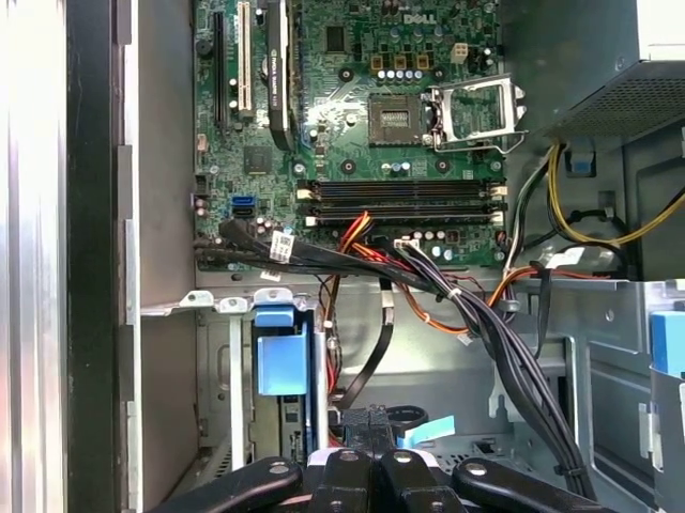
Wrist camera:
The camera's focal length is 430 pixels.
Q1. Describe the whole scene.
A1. An open metal computer case is seen from above, with a green circuit board at the top and bundles of cables running across the middle. Blue plastic parts sit in the lower left and at the right edge. Black gripper parts reach in from the bottom of the view.

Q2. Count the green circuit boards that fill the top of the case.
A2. There is one large green circuit board.

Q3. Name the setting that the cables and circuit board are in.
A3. Inside an open metal computer case.

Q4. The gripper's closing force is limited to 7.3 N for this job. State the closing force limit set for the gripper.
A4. The closing force limit is 7.3 N.

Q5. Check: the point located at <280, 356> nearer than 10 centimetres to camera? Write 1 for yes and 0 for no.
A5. 0

